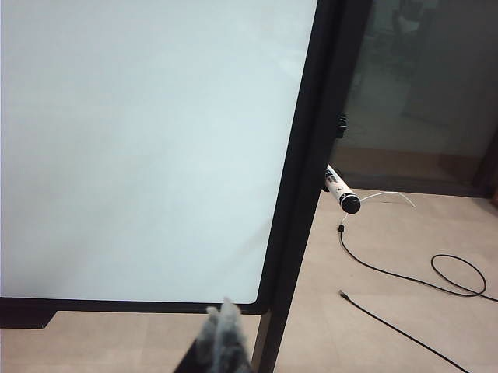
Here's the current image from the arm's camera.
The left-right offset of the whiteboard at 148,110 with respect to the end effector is 81 mm to the left.
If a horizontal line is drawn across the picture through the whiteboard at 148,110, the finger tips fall below it.
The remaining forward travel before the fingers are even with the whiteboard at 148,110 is 214 mm.
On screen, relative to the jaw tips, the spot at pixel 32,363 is lower.
